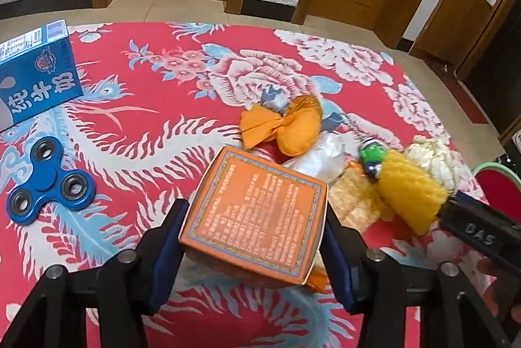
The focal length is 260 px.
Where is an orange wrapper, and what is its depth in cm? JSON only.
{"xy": [288, 123], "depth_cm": 19.5}
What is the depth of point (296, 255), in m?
0.08
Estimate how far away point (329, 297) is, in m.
0.14
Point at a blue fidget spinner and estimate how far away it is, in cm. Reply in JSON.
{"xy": [50, 186], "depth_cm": 13.6}
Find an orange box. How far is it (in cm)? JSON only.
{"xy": [258, 214], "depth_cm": 9.1}
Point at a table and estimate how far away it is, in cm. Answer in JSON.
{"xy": [181, 76], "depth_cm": 24.5}
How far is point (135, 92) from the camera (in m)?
0.22
